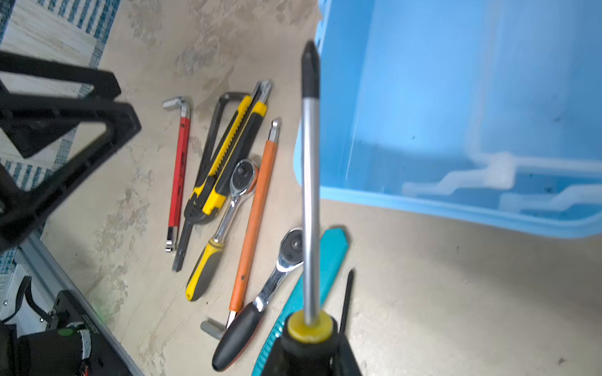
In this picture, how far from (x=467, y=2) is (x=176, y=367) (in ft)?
1.363

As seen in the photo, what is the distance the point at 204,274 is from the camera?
0.908 ft

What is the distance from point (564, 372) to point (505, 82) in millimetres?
173

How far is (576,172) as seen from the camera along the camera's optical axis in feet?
0.521

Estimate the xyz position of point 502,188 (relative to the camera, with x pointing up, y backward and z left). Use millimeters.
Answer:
(-1, -176, -134)

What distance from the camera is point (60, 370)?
327 mm

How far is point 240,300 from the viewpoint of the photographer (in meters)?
0.257

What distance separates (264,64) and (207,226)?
7.01 inches

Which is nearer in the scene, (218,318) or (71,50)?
(218,318)

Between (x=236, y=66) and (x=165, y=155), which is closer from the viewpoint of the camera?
(x=236, y=66)

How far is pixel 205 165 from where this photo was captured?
1.040 ft

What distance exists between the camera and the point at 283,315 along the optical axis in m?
0.224

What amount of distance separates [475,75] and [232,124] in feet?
0.720

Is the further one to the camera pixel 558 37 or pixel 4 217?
pixel 558 37

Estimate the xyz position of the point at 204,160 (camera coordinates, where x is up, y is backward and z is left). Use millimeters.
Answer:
(29, -317, 110)

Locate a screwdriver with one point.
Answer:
[310, 196]

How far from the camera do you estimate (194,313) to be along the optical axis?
29.2cm

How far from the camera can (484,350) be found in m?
0.166
